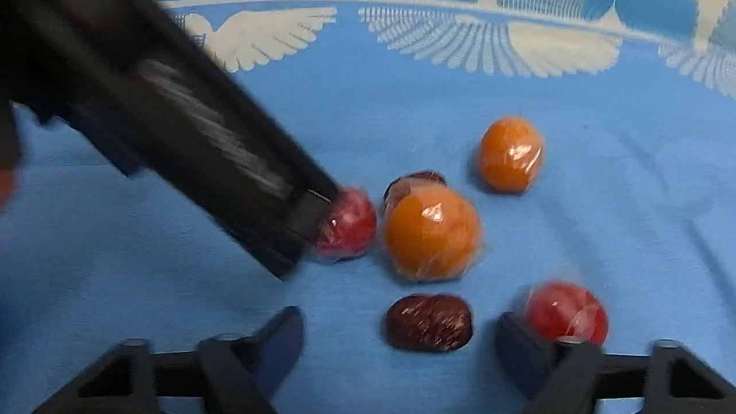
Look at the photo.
Tell me the width of the wrinkled dark red date @ <419, 323> in the real world. 20 millimeters.
how wide would u say the orange fruit @ <432, 234> is 38 millimeters.
For the log: distance between the wrinkled dark red date @ <419, 323> and the orange fruit @ <432, 234>? 34 millimeters.
What is the real-world size of the wrinkled dark red date @ <419, 323> at its longest? 31 millimeters.
distance camera the wrinkled dark red date @ <419, 323> 147 millimeters.
